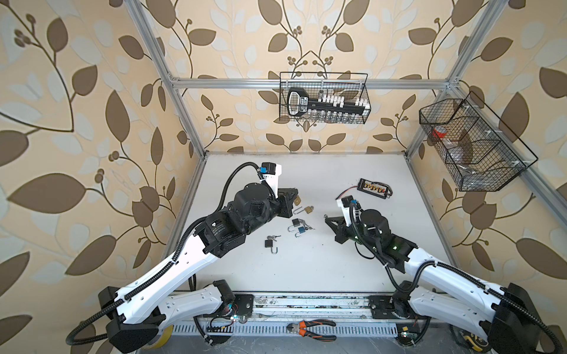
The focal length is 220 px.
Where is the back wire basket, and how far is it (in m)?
(332, 101), 0.840 m
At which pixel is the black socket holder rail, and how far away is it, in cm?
(298, 106), 87.5 cm
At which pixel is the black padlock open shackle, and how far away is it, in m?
(268, 243), 0.898 m
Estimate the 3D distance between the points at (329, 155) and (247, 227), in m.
0.838
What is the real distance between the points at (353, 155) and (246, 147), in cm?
61.1
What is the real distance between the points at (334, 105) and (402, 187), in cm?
55.8
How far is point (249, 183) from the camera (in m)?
0.472
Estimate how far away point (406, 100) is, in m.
1.013
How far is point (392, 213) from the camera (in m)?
0.988
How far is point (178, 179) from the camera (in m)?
1.034
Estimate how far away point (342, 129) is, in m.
1.148
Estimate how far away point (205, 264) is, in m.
0.439
